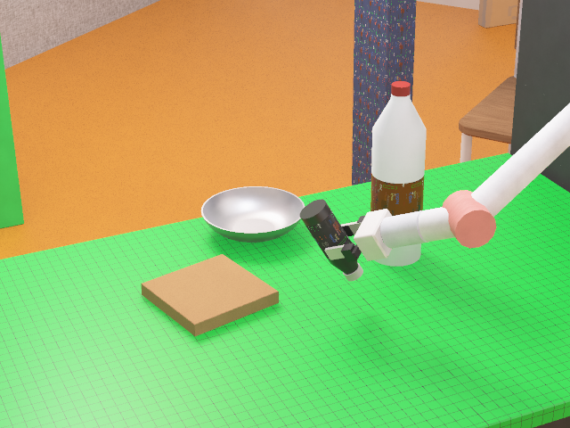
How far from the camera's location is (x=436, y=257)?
202.6cm

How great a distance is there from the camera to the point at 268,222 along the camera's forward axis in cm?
214.1

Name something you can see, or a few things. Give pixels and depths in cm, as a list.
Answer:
- box [209,294]: 187.9 cm

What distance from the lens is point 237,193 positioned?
2178 mm

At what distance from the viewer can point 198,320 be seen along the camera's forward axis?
1811 mm

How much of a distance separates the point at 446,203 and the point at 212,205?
57.4 centimetres

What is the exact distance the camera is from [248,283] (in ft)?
6.259

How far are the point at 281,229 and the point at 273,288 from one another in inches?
6.66

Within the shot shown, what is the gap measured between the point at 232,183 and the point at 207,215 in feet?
5.518

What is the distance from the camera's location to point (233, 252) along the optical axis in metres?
2.049

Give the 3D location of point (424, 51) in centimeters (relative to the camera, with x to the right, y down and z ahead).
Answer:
(58.1, -67.8, 491.5)

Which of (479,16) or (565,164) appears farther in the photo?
(479,16)

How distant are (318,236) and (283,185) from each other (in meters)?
1.966

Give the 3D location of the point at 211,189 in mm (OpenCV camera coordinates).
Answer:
(-234, -78, 3755)

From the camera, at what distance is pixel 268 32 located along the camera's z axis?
5160mm

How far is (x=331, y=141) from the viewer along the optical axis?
13.407 feet

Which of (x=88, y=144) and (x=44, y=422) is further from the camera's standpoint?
(x=88, y=144)
